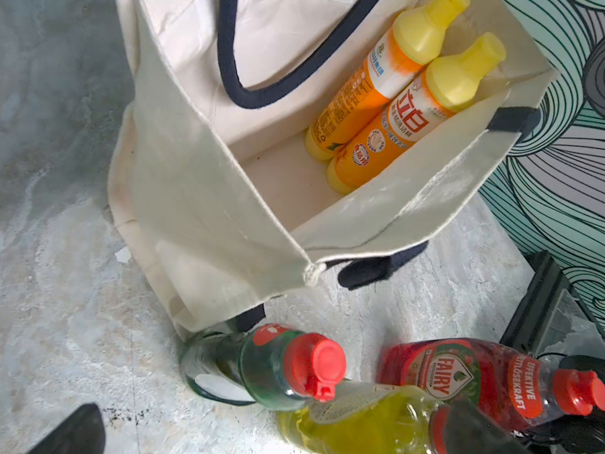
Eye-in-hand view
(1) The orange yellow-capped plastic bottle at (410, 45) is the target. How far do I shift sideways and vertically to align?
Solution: Slide 13 centimetres right and 8 centimetres up.
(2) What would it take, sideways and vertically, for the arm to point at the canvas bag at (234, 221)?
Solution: About 2 centimetres left and 2 centimetres up.
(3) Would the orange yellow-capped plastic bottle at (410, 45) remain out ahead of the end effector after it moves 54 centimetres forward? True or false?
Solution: False
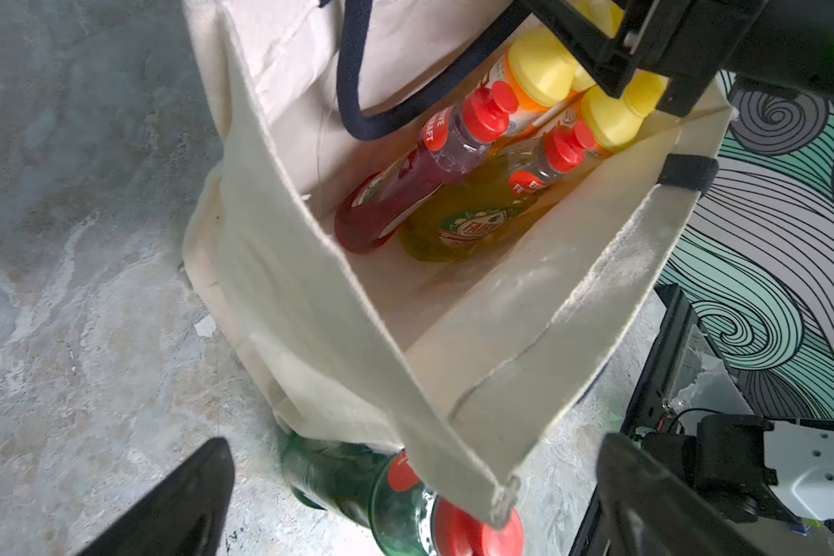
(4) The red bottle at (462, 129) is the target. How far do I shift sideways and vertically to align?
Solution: Slide 3 centimetres right and 4 centimetres up.
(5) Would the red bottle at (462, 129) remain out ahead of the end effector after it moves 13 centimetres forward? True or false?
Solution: True
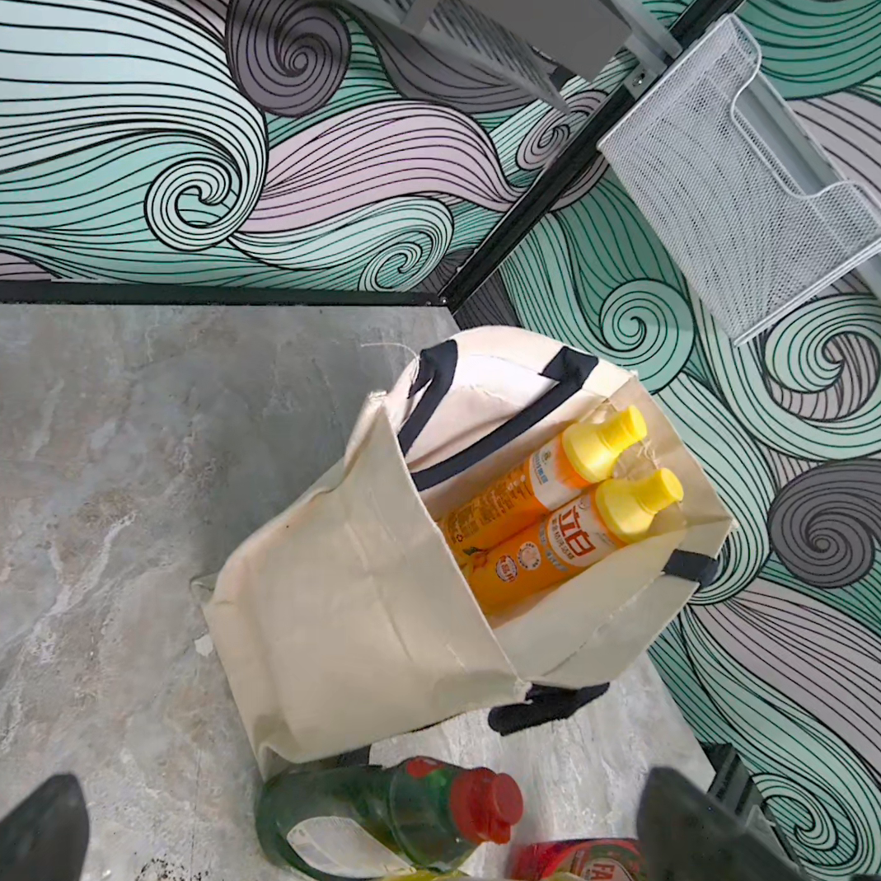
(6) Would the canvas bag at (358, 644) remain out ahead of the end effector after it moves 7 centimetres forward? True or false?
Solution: True
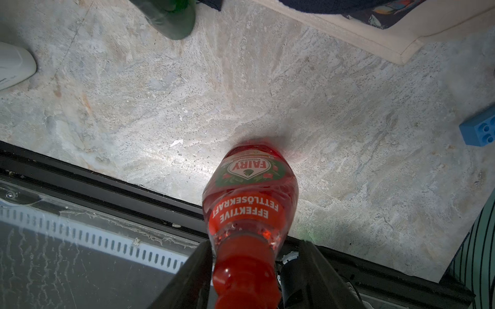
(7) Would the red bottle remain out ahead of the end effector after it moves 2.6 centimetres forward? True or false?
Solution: False
